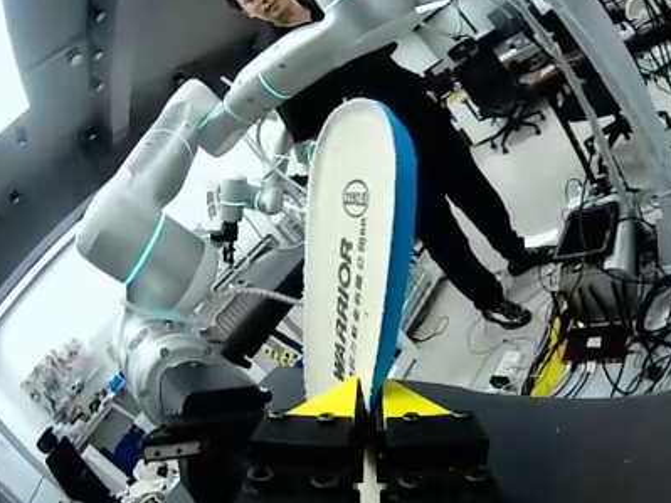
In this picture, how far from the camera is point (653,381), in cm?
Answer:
59.2 cm
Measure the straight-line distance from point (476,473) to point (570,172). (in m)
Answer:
2.405 m
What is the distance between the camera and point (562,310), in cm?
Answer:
94.3 cm
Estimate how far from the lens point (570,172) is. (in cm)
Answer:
188.3 cm
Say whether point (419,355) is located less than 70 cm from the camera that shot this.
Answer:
no
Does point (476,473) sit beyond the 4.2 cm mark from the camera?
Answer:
yes
